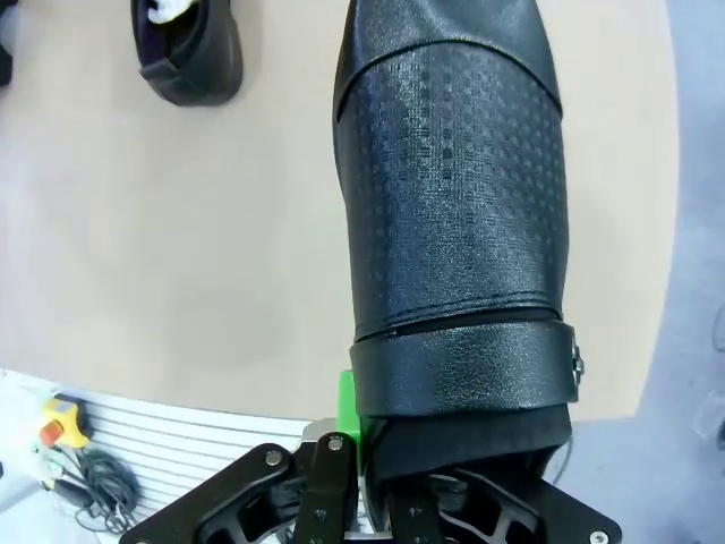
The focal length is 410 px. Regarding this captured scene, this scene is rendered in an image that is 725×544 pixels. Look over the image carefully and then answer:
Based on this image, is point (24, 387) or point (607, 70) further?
point (24, 387)

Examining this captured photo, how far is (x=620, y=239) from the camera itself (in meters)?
0.316

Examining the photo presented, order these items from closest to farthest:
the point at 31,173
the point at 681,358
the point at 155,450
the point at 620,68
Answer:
1. the point at 620,68
2. the point at 31,173
3. the point at 155,450
4. the point at 681,358

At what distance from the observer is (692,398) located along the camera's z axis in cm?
124.6

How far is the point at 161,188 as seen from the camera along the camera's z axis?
1.140ft

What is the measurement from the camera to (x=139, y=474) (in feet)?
2.083

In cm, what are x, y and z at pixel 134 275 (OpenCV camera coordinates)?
(-22.8, -0.4, 37.4)

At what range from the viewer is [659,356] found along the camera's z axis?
4.003ft

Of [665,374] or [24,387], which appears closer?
[24,387]

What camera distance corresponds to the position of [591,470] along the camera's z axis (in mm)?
1366

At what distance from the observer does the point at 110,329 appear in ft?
1.294

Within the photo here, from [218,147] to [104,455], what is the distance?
651 millimetres

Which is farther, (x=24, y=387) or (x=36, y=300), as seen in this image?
(x=24, y=387)

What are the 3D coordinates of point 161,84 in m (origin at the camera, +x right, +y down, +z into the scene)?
(-0.139, -0.136, 0.243)

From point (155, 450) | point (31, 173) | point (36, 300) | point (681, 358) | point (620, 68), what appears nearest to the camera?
point (620, 68)

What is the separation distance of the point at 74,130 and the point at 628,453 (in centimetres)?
191.8

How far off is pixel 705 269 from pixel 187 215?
160.6 centimetres

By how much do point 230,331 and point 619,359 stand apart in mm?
377

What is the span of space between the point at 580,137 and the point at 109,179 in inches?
17.23

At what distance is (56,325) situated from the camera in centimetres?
40.5

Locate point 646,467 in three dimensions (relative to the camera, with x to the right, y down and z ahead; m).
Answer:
(1.227, 0.806, 1.343)

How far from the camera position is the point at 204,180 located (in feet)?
1.121

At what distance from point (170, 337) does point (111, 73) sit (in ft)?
0.910
